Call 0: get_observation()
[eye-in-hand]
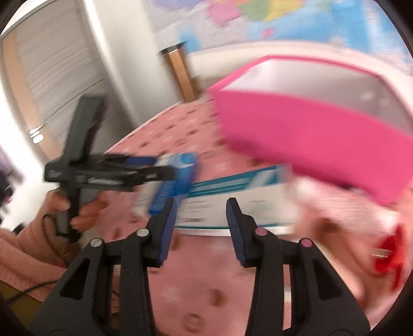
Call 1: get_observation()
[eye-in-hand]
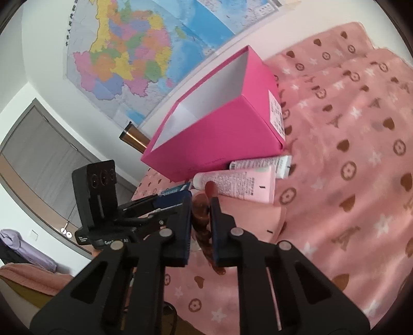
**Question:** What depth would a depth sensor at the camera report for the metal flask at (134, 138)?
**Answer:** About 592 millimeters

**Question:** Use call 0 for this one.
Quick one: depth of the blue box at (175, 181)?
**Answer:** About 196 millimeters

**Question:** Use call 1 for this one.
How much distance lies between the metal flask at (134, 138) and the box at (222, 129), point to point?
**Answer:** About 495 millimeters

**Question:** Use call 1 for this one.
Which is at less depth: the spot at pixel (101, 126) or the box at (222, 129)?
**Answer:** The box at (222, 129)

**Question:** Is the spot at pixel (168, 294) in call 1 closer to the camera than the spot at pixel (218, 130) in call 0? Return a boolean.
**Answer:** True

